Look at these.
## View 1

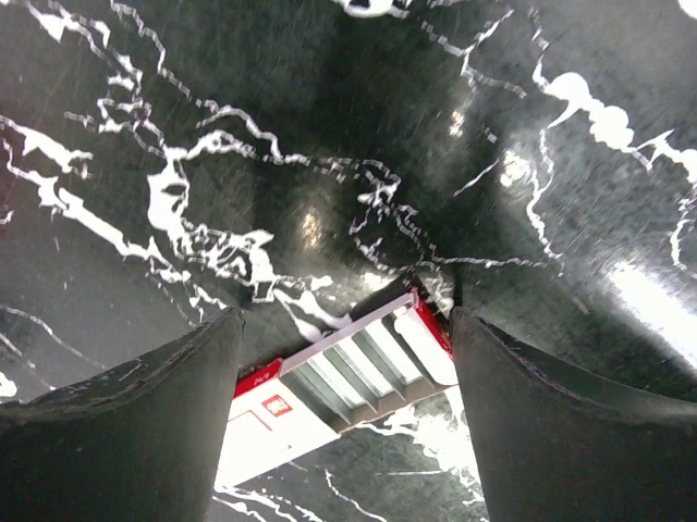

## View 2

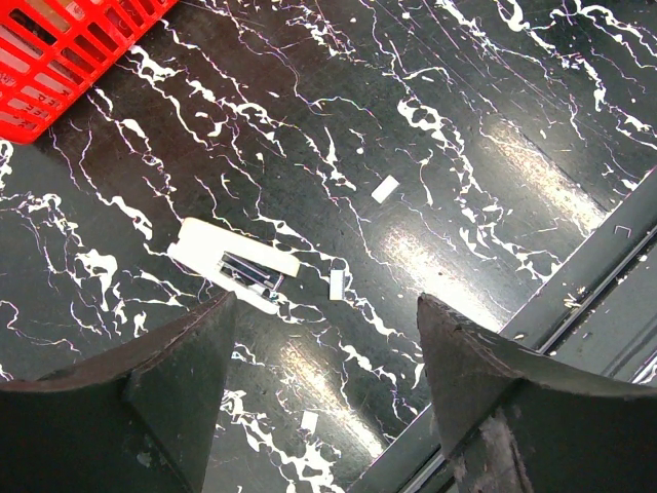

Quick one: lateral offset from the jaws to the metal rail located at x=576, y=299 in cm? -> right: 22.3 cm
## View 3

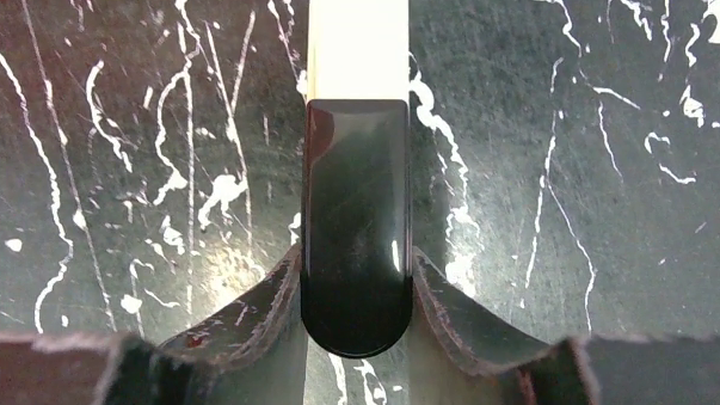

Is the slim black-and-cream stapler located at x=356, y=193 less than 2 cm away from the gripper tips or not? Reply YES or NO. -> NO
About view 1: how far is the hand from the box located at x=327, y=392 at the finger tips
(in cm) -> 3.7 cm
